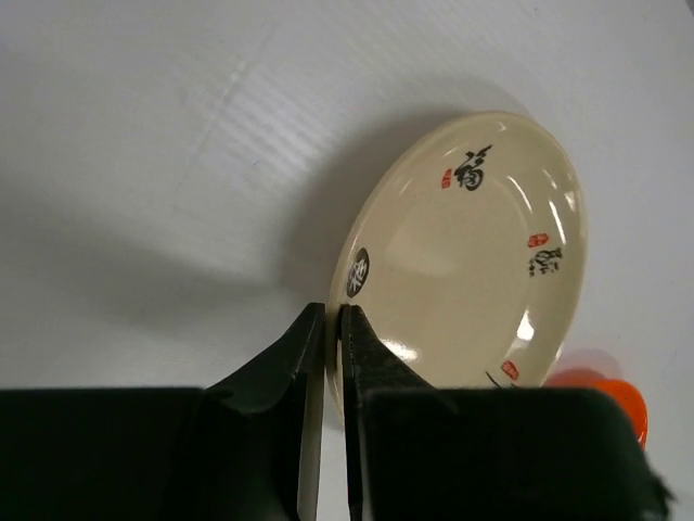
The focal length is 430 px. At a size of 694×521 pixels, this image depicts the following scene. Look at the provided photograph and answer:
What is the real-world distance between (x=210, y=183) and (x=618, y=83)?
0.671 ft

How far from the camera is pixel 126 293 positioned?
133mm

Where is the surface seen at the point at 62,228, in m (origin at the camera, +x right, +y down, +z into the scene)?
(-0.083, -0.011, 0.121)

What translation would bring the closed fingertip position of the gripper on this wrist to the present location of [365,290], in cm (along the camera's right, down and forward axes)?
(1.2, -0.7, 1.3)

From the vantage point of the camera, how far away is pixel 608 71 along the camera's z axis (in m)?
0.204

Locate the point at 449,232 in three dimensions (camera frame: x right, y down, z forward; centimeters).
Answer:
(4.1, -1.4, 17.4)

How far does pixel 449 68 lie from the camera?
164 millimetres

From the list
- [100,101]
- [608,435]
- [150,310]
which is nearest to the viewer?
[608,435]

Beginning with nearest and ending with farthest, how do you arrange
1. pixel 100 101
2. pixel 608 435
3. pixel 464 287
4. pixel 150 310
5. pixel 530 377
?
pixel 608 435 < pixel 100 101 < pixel 150 310 < pixel 464 287 < pixel 530 377

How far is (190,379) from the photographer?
0.151m

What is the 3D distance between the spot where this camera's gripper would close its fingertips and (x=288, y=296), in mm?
20

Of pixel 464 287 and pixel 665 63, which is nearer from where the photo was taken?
pixel 464 287

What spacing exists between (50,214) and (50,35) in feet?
0.153

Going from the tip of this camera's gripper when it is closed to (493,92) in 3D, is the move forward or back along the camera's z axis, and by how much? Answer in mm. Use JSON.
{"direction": "forward", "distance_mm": 27}

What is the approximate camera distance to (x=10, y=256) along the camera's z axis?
0.117m

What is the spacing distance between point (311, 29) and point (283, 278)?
0.277ft

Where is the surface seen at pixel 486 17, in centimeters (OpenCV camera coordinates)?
(5.4, -9.8, 16.5)

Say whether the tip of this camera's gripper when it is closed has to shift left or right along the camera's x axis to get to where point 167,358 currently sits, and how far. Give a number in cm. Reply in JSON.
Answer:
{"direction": "left", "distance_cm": 5.7}

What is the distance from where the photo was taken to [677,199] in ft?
0.864

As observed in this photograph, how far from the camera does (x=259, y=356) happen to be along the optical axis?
0.096 meters

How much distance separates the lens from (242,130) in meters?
0.136

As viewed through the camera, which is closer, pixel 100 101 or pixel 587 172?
pixel 100 101

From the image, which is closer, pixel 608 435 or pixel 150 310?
pixel 608 435

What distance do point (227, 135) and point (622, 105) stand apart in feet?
0.661

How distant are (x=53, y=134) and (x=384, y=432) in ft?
0.415

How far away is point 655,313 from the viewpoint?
0.949ft
